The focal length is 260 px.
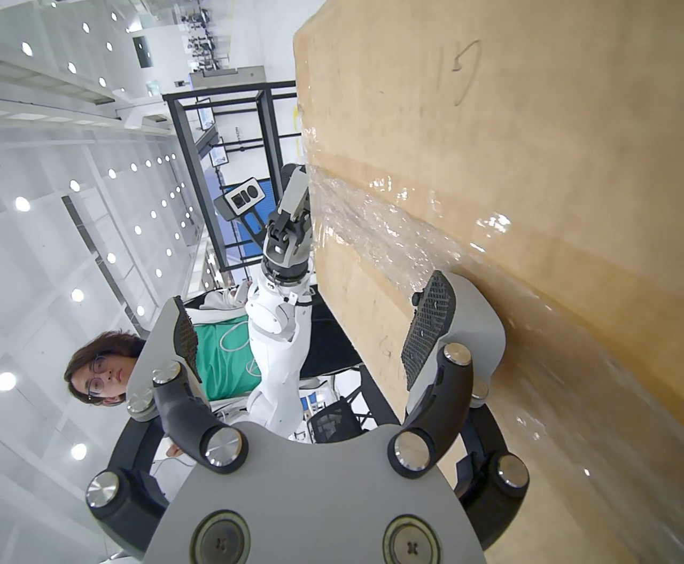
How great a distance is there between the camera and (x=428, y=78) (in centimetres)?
7.6

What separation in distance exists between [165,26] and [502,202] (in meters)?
6.25

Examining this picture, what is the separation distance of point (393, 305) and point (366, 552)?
12.3 cm

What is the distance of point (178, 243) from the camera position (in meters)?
5.68

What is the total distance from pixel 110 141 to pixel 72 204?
1.62m

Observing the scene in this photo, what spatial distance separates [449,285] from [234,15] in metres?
5.54

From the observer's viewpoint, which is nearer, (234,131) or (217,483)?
(217,483)

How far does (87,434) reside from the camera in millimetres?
2993

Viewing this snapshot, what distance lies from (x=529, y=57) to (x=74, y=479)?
464.9 centimetres

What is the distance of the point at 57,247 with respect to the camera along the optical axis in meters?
3.37

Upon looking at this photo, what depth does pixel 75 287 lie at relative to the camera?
3.51 meters

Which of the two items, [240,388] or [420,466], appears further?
[240,388]

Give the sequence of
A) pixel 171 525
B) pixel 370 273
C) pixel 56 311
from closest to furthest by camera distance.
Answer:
pixel 171 525 → pixel 370 273 → pixel 56 311

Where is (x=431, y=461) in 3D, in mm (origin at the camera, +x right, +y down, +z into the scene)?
(22, 40, 52)

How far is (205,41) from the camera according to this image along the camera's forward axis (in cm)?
389.7

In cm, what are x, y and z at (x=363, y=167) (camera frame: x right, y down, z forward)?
(1.9, -5.6, 13.4)

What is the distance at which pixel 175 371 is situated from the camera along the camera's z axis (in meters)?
0.08

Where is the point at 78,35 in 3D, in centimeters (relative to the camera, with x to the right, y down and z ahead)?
(-401.3, -387.7, 364.5)

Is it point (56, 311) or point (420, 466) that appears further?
point (56, 311)

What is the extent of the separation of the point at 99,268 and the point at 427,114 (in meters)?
5.31

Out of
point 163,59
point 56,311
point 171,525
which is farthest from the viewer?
point 163,59

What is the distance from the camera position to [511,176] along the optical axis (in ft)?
0.20

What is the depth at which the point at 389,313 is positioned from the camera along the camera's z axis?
16.3cm
